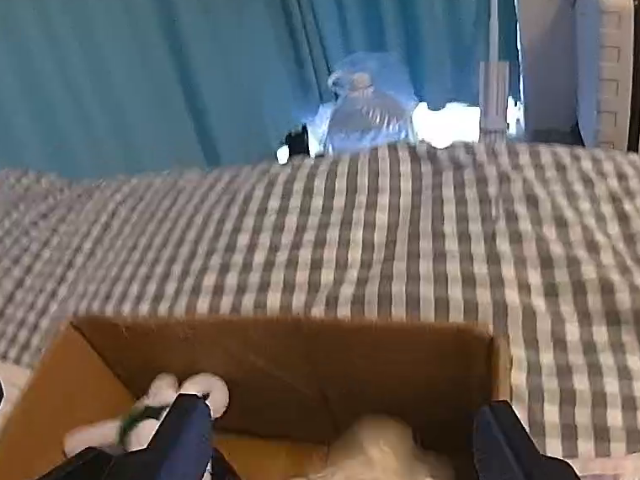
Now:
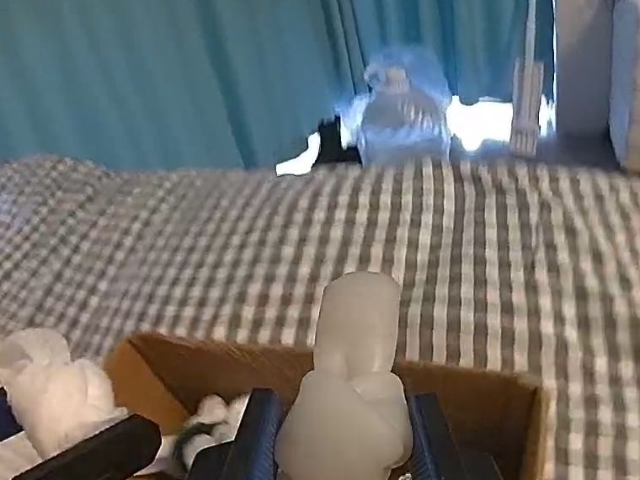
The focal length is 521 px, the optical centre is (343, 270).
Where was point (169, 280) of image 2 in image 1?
[126, 278]
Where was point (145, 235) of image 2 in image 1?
[103, 237]
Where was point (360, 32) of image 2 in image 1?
[323, 39]
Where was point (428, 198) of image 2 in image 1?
[384, 179]
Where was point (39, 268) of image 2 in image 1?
[1, 278]
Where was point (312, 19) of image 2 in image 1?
[275, 32]
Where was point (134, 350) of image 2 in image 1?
[79, 336]
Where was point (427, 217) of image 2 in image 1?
[383, 198]
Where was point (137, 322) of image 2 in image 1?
hidden
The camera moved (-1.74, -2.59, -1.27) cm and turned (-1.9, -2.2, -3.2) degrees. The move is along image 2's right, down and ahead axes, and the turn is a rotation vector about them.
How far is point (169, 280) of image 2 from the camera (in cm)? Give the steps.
Same point in image 1: (126, 278)
Lens distortion: too large to triangulate
Estimated depth ≈ 45.1 cm
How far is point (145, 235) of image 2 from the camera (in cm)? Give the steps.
Same point in image 1: (103, 237)
Lens distortion: too large to triangulate
Estimated depth ≈ 51.6 cm
